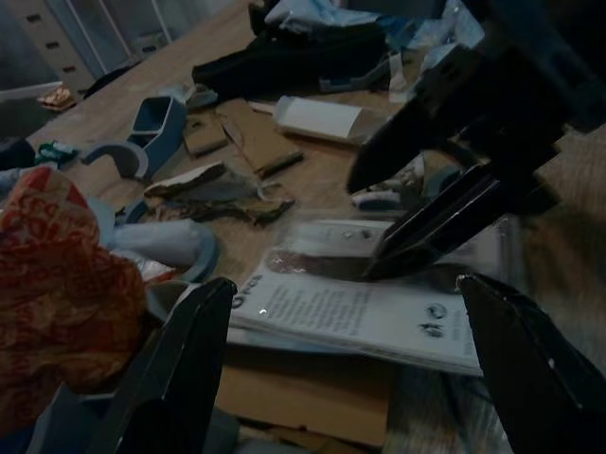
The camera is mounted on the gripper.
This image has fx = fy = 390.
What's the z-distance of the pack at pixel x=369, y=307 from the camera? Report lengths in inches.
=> The pack at pixel x=369, y=307 has a depth from the camera of 7.5 inches.
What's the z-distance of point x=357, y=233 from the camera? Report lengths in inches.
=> Point x=357, y=233 has a depth from the camera of 9.7 inches.
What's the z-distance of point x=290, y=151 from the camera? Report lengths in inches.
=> Point x=290, y=151 has a depth from the camera of 13.6 inches.
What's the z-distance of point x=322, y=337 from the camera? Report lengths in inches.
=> Point x=322, y=337 has a depth from the camera of 7.1 inches.
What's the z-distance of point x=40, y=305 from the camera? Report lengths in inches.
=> Point x=40, y=305 has a depth from the camera of 8.3 inches.
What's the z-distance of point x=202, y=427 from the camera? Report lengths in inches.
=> Point x=202, y=427 has a depth from the camera of 3.0 inches.
